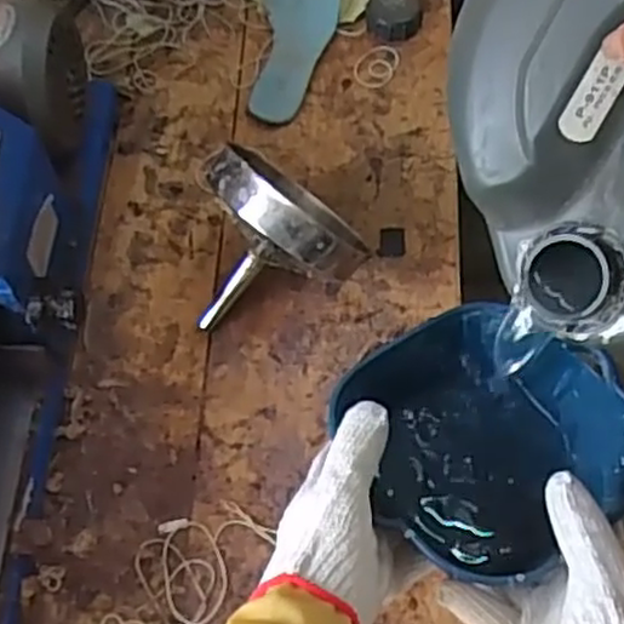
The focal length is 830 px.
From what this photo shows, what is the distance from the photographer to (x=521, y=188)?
53.8cm

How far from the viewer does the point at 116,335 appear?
2.507 feet

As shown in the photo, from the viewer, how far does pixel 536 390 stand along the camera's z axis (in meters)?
0.61

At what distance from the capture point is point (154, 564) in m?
0.66

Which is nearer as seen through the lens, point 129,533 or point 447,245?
point 129,533

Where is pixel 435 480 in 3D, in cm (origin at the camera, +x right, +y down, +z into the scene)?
(8.9, 12.2, 59.0)

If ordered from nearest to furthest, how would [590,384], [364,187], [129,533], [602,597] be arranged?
[602,597] → [590,384] → [129,533] → [364,187]

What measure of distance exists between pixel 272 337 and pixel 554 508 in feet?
1.12

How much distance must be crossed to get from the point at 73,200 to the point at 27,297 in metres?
0.17

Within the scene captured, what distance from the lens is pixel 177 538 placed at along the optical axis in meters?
0.67

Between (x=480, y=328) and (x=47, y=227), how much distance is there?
37.3 cm

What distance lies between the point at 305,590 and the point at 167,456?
28.8 centimetres

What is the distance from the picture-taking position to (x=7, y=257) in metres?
0.63

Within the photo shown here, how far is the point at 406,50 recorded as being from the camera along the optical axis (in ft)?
3.06

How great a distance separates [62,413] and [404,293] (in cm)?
32.4

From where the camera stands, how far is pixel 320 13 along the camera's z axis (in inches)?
37.24

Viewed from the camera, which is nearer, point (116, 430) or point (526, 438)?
point (526, 438)

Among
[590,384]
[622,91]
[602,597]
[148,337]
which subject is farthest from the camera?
[148,337]

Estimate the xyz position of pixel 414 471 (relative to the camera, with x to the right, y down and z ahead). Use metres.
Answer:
(0.075, 0.117, 0.596)

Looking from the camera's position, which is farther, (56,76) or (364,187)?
(364,187)

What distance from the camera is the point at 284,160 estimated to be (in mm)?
865

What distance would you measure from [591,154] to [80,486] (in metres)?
0.48

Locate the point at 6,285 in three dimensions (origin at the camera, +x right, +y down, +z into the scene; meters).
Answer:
(-0.223, -0.019, 0.619)
